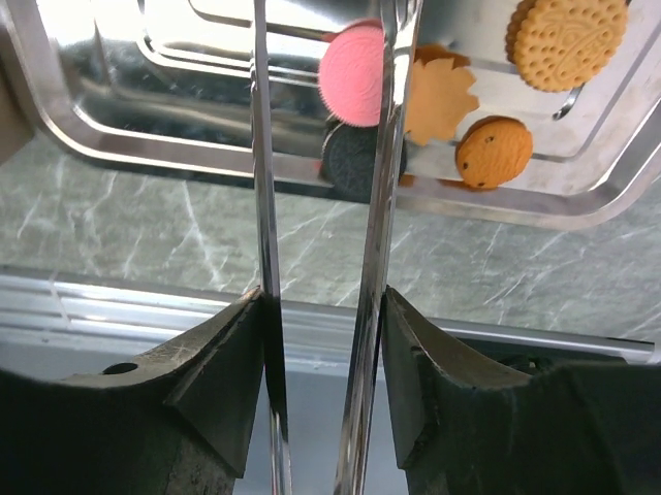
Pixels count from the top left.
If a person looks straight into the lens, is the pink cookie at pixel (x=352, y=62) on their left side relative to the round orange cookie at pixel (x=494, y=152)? No
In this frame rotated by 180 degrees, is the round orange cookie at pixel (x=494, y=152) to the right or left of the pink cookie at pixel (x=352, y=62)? Left
